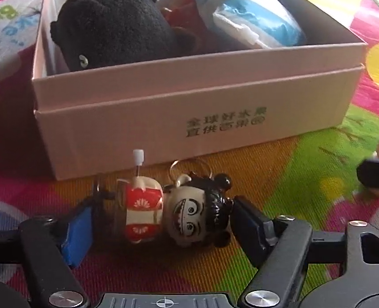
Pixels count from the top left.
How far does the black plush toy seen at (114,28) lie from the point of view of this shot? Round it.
17 cm
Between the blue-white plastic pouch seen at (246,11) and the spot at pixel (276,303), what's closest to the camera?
The spot at pixel (276,303)
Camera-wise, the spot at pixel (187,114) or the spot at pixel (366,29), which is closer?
The spot at pixel (187,114)
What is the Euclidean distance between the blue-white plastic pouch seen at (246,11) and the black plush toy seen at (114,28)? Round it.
8 cm
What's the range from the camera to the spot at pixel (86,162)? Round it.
17 cm
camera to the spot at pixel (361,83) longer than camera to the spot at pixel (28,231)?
Yes
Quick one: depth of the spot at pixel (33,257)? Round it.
7 cm
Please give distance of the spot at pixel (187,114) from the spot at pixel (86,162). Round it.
6 cm
